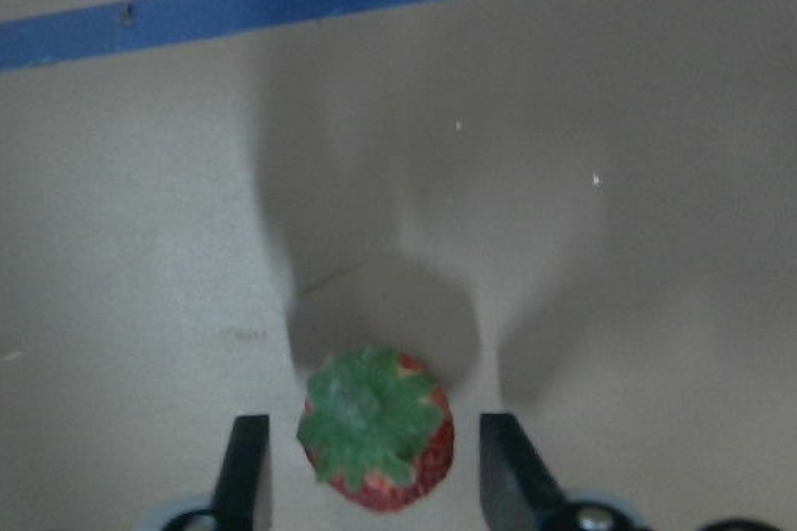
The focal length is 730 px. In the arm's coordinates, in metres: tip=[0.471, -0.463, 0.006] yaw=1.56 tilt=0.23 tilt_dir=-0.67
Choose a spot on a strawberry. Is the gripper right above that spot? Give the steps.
Strawberry: pixel (374, 431)
Going straight down, the gripper lands at: (374, 457)
Gap right in the image ≈ 0.001 m
Gap up in the image ≈ 0.020 m
Image right, in the arm's axes = (cos(yaw), sin(yaw)) = (cos(1.56), sin(1.56)) = (0.011, 1.000)
Image up, in the arm's axes = (-sin(yaw), cos(yaw)) = (-1.000, 0.011)
Move = gap right · image right + gap up · image up = 0.001 · (0.011, 1.000) + 0.020 · (-1.000, 0.011) = (-0.020, 0.001) m
Target = tip + move = (0.471, -0.463) + (-0.020, 0.001) = (0.451, -0.462) m
Length of the move = √((-0.020)² + 0.001²) = 0.02002 m
Lined up (within 0.02 m)? 0.02002 ≥ 0.02, so no
